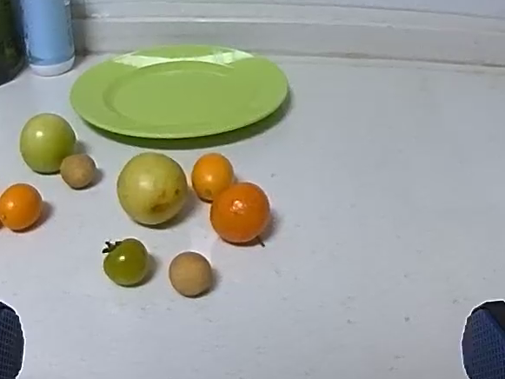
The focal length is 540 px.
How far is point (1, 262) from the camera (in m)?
0.335
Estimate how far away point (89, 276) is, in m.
0.329
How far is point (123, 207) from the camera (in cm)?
36.7
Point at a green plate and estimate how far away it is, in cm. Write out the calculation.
Pixel: (170, 89)
Edges: (70, 92), (287, 92)
Size in the image = 287 − 70 = 217 px
Real size ≈ 22.1 cm
Distance from the camera = focal length × real size / size in the image = 540 × 22.1 / 217 = 55.0 cm
